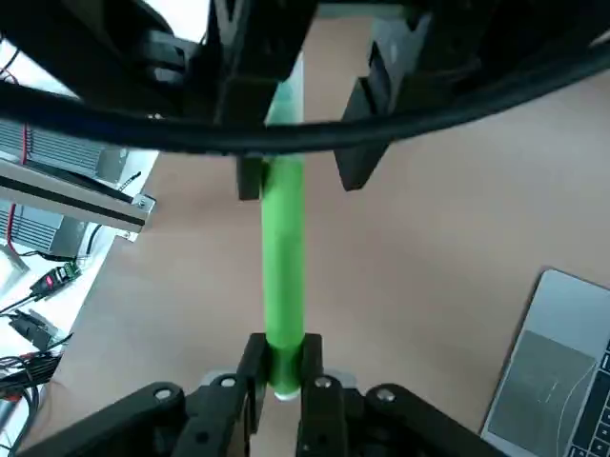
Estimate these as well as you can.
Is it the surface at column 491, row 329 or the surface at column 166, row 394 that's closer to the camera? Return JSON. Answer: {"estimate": "surface at column 166, row 394"}
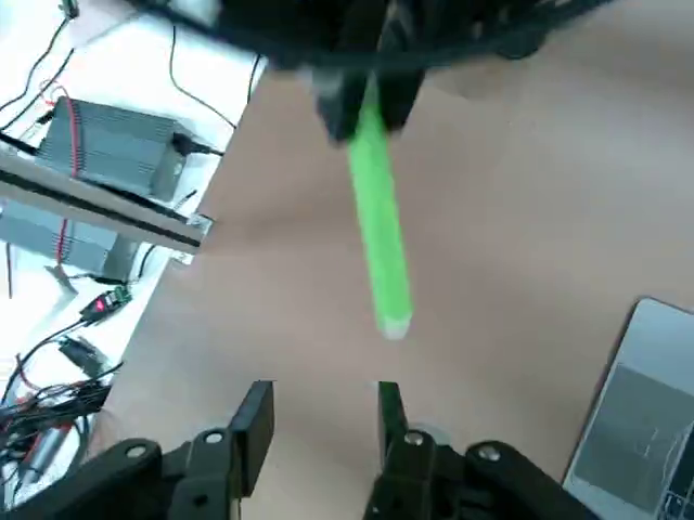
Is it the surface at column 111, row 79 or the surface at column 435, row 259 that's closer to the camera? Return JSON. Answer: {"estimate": "surface at column 435, row 259"}
